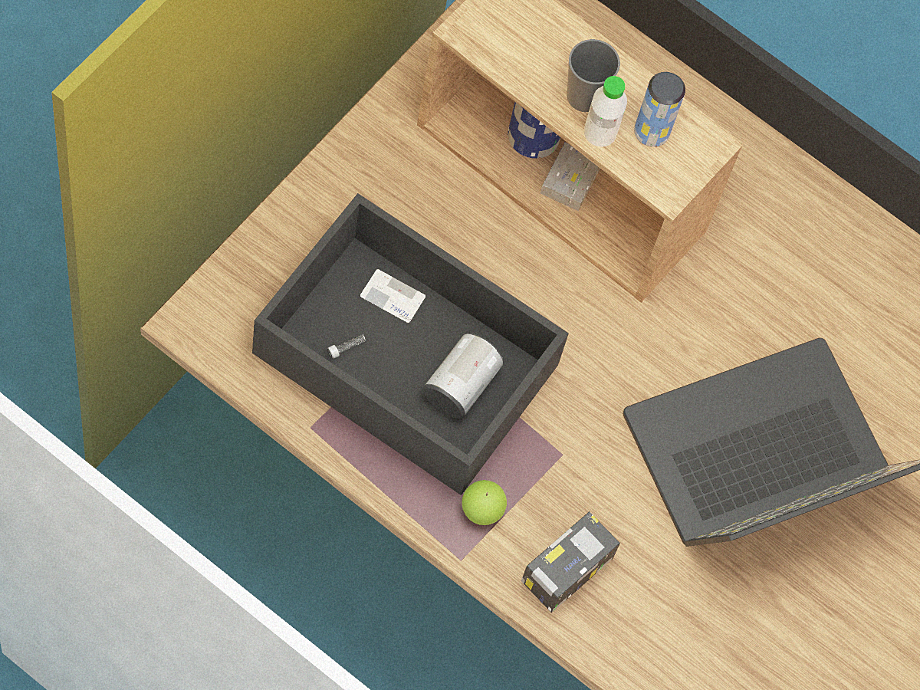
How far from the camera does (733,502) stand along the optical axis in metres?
3.854

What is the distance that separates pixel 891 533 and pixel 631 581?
403 mm

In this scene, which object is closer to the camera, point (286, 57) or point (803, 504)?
point (803, 504)

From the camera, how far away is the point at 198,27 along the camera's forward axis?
11.894ft

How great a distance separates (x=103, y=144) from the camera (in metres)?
3.609

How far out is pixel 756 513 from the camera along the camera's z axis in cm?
385.1

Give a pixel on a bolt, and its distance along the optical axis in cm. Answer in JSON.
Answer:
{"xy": [344, 346], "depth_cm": 388.8}

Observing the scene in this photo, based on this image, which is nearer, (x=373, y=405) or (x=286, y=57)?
(x=373, y=405)

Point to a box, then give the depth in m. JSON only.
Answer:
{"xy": [570, 178], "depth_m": 4.011}

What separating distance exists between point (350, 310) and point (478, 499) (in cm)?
37.3

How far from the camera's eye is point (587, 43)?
3.718 meters

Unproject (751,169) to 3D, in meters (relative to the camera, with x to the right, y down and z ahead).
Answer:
(0.459, -0.276, 4.097)

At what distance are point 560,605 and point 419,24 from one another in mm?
1213

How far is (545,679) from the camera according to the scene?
4.533 meters

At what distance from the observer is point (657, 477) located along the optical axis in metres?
3.858

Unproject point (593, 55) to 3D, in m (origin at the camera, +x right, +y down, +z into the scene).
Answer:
(0.192, -0.416, 3.745)

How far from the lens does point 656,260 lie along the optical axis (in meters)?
3.849

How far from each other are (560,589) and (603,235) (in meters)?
0.602
